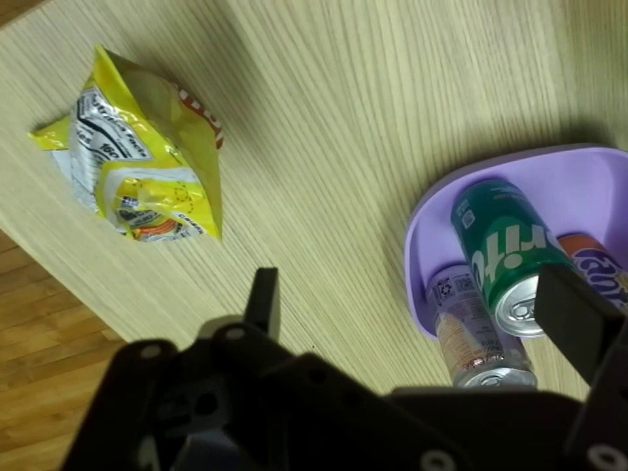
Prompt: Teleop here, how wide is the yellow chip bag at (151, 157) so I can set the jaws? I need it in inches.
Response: 3.8 in.

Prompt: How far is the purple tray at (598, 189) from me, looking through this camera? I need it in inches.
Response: 14.2 in.

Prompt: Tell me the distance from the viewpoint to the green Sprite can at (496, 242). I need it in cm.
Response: 30.6 cm.

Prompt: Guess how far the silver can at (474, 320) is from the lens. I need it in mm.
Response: 355 mm.

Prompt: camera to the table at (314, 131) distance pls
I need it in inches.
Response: 12.9 in.

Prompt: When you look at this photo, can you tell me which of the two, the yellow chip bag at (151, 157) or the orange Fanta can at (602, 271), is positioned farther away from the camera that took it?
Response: The orange Fanta can.

